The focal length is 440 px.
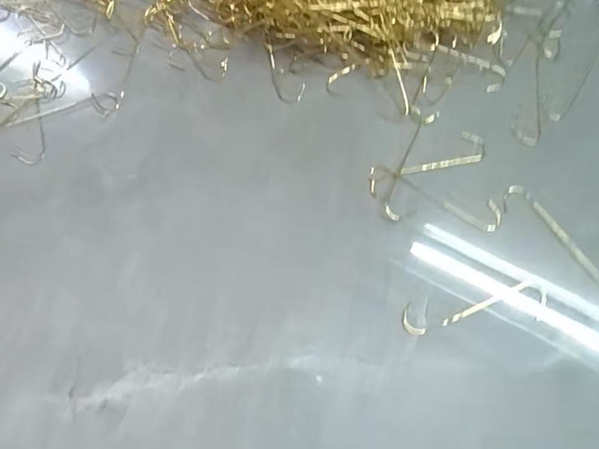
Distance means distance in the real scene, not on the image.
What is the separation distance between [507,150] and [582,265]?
6.4 centimetres

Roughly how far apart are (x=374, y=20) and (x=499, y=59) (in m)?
0.07

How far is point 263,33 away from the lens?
0.23 metres

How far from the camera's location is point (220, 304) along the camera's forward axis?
0.18 meters

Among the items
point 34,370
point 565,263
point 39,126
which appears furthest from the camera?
point 39,126

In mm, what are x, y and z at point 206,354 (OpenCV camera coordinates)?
(-37, 52, 174)

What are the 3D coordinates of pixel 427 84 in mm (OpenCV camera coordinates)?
(67, -73, 227)

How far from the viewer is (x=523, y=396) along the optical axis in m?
0.17

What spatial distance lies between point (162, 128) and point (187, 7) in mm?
80

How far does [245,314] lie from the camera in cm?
17.9

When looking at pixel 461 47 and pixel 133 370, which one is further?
pixel 461 47

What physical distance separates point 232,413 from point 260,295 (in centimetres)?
4.6

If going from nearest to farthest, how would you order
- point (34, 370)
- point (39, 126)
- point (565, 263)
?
point (34, 370)
point (565, 263)
point (39, 126)

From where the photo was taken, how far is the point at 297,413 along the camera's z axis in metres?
0.17

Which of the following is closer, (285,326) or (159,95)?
(285,326)

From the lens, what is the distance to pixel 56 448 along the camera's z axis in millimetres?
162

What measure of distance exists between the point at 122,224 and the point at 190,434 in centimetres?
9.1

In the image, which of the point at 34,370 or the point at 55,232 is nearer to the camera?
the point at 34,370

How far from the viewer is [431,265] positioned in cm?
19.1

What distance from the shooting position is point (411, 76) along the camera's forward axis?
0.749 ft

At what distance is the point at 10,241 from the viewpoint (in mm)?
194

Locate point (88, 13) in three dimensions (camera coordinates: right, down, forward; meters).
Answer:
(-0.116, -0.116, 0.241)
